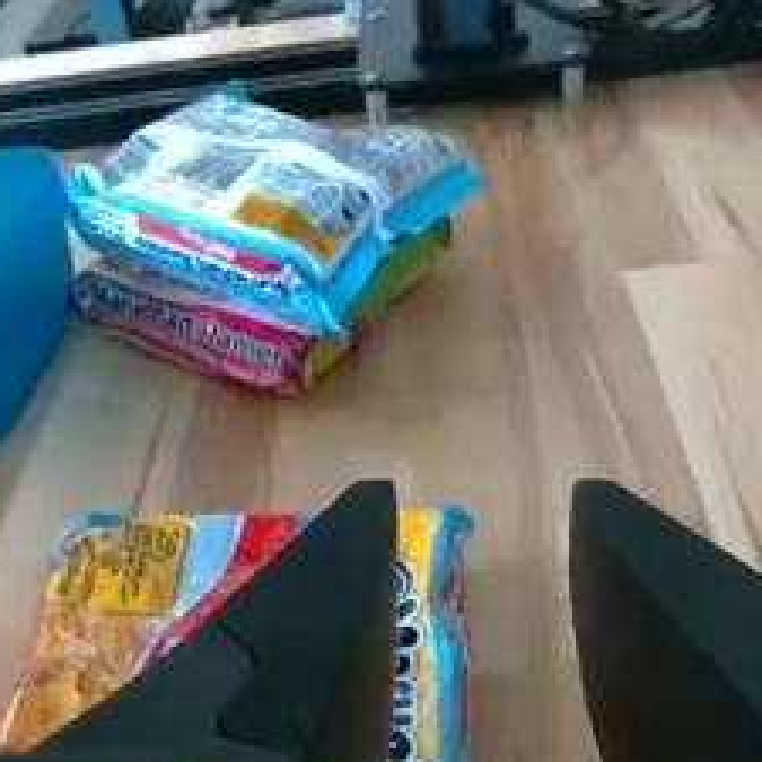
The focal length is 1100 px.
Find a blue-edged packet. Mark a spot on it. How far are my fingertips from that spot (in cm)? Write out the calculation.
Where the fingertips would meet: pixel (499, 536), depth: about 11.0 cm
Blue-edged packet: pixel (265, 201), depth: about 38.6 cm
Ahead = object depth - fingertip depth = 38.6 - 11.0 = 27.6 cm
Right of the fingertips: about -5.6 cm
Down from the fingertips: about -6.9 cm
Total distance = sqrt(ahead^2 + right^2 + down^2) = sqrt(27.6^2 + (-5.6)^2 + (-6.9)^2) = 29.0 cm
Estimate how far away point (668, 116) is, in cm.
55.6
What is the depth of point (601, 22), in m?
0.610
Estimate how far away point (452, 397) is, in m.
0.387
